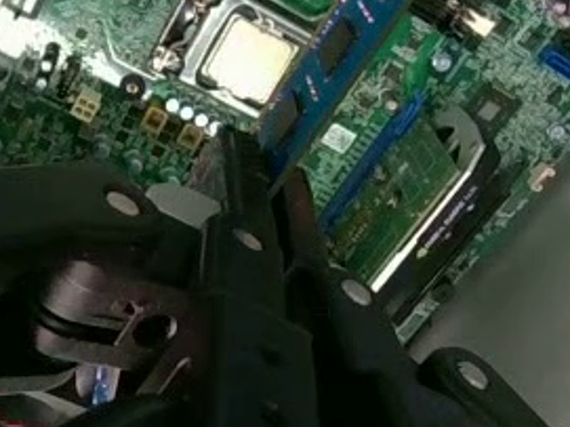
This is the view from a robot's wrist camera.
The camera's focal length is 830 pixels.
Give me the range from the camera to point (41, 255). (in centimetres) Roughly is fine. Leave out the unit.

10

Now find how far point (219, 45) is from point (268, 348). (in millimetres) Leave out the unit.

277

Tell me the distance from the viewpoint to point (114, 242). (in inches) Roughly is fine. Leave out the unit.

4

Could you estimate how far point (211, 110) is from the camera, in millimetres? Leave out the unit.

375

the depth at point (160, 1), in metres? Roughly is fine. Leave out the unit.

0.35

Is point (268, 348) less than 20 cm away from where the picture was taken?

Yes.

